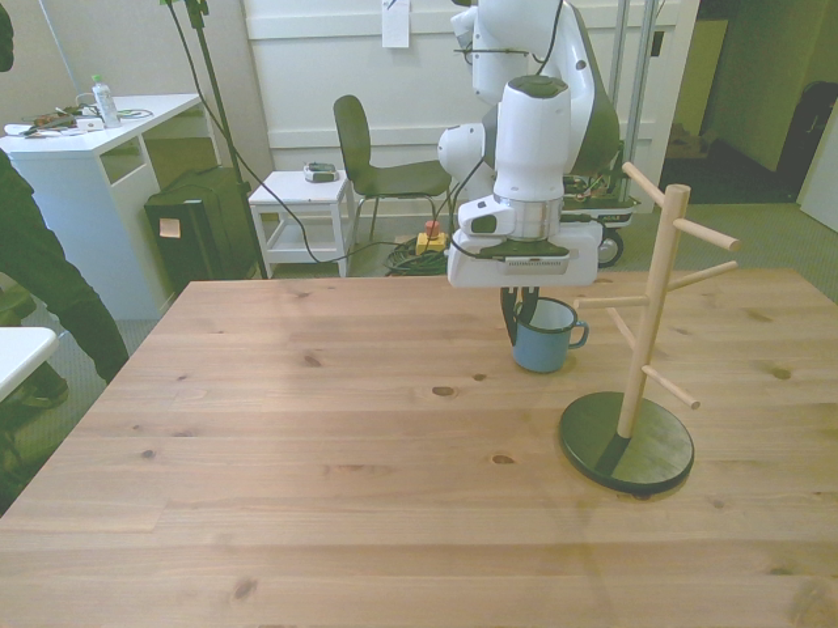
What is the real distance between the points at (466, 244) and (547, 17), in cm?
34.5
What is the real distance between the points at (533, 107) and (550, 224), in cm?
13.8
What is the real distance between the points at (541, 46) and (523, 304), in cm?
37.8
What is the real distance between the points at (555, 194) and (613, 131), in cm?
12.8
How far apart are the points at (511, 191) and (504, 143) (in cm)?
5.6
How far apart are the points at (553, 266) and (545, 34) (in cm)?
33.4
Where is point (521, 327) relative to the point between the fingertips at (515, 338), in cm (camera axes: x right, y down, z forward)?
0.5, -1.6, -2.1
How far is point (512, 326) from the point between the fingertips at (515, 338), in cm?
3.0
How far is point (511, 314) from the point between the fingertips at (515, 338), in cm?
4.8
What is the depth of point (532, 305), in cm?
71.4
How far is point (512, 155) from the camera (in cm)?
59.6
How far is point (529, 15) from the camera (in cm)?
71.5
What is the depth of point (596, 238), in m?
0.662
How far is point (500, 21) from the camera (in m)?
0.737
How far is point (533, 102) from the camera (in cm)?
56.6
